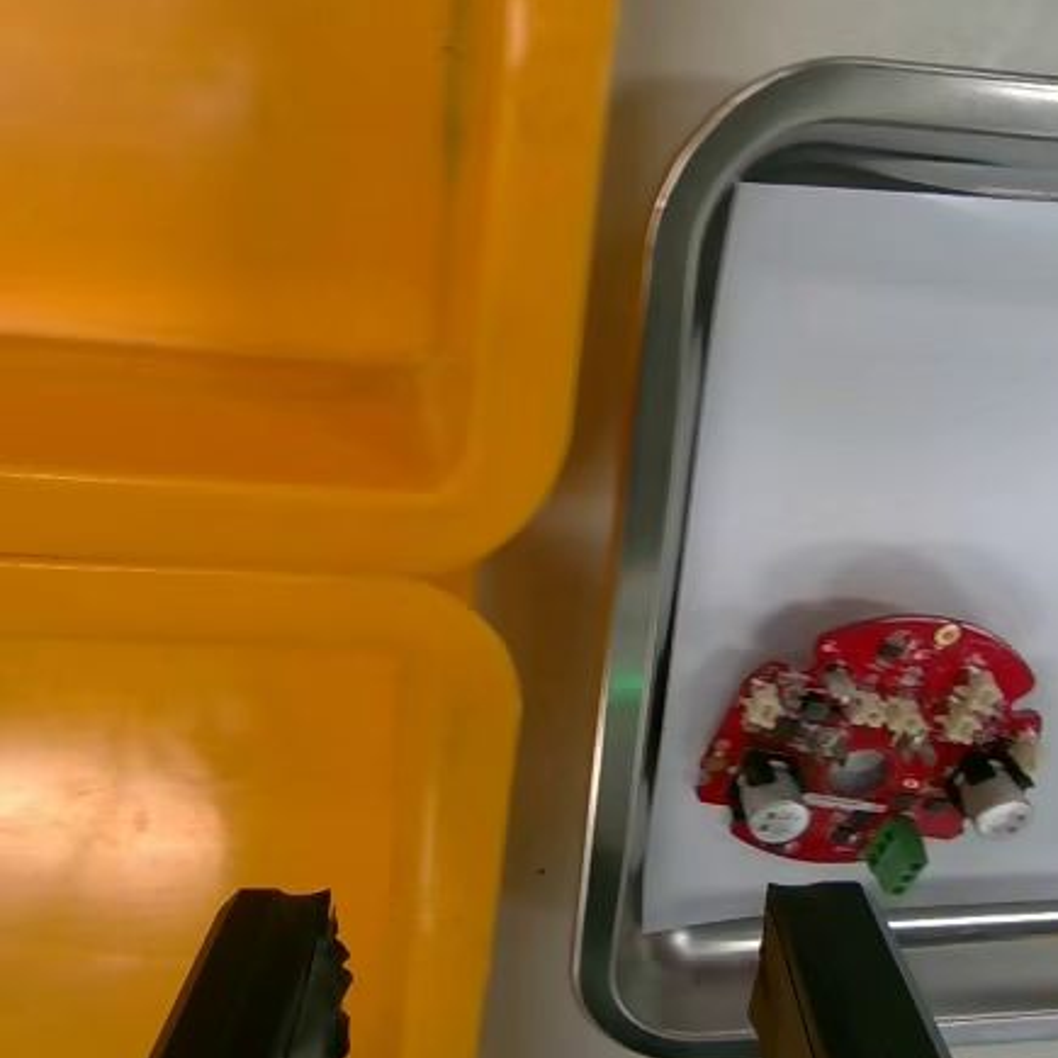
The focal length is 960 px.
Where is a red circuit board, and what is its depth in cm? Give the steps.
Pixel: (869, 723)
Edges: (702, 776), (1018, 704)
Size in the image = √((1018 − 702)² + (776 − 704)²) = 324 px
Real size ≈ 8.7 cm
Depth = focal length × real size ÷ size in the image = 960 × 8.7 ÷ 324 = 25.8 cm
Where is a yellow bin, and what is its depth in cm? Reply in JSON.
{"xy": [139, 755], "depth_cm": 24.1}
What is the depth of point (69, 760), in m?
0.24
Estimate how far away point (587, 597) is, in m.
0.24
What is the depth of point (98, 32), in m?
0.19
